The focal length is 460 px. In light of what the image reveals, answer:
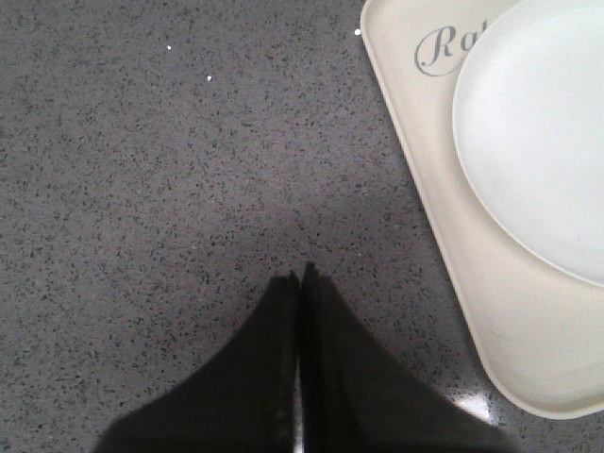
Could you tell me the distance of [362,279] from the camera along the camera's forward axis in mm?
260

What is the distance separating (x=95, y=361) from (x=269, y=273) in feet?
0.357

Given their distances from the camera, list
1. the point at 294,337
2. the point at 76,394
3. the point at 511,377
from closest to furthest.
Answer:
1. the point at 294,337
2. the point at 511,377
3. the point at 76,394

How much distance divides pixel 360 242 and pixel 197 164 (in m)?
0.113

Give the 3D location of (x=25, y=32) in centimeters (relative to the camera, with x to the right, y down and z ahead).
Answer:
(-20.1, -12.6, 33.9)

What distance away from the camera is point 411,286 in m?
0.256

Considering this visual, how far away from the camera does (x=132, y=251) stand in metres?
0.280

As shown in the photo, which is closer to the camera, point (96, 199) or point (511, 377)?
point (511, 377)

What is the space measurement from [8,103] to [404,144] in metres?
0.271

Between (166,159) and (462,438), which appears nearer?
(462,438)

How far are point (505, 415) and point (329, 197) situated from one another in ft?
0.475

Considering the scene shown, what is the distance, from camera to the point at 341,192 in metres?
0.277

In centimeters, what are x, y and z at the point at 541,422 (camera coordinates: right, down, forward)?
(11.7, 10.6, 22.8)

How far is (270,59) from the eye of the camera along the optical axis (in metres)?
0.310

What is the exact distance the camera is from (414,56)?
29.6 centimetres

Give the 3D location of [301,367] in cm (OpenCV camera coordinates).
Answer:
(0.0, 3.9, 11.1)

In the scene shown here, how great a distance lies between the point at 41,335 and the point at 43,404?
0.124 feet

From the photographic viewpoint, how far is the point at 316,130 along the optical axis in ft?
0.956

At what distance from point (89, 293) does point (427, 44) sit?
258 mm

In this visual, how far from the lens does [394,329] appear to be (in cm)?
25.0

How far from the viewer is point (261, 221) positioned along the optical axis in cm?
27.7

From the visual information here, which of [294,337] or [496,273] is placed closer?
[294,337]

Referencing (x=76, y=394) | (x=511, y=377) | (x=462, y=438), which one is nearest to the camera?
(x=462, y=438)
